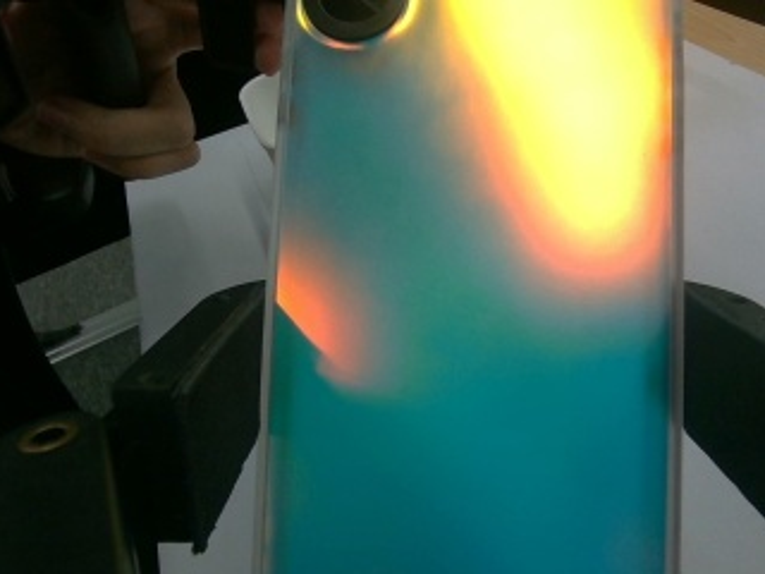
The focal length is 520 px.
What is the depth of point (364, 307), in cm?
8.2
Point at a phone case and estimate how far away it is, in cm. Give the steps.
Pixel: (467, 448)
Edge pixels: (271, 287), (680, 287)
Size in pixels = 680 − 271 = 409 px
Physical size ≈ 6.5 cm
Depth = focal length × physical size ÷ size in pixels = 520 × 6.5 ÷ 409 = 8.3 cm
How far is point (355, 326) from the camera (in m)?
0.081
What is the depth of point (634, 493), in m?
0.080
